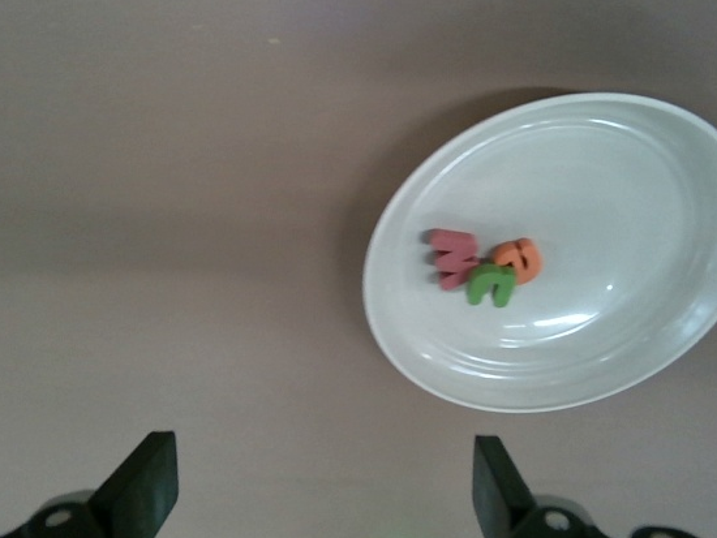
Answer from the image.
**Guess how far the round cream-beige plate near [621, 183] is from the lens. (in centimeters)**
It's about 25.1 cm away.

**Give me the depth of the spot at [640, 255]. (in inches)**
It's roughly 10.8 in from the lens.

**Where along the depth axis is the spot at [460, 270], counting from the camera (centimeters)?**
27.7 cm.

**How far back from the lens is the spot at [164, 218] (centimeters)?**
Looks like 27.2 cm.

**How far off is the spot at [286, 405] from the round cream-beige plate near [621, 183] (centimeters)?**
My estimate is 25.2 cm.

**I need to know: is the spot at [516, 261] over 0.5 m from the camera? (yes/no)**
no

